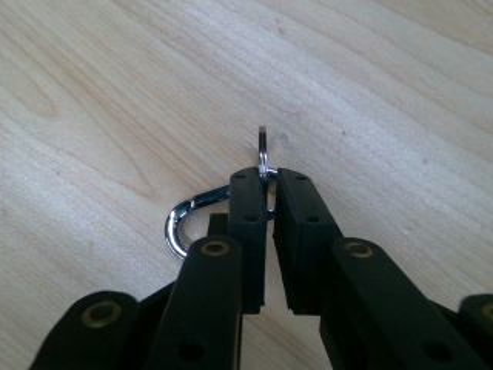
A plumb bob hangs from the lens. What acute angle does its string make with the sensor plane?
86 degrees
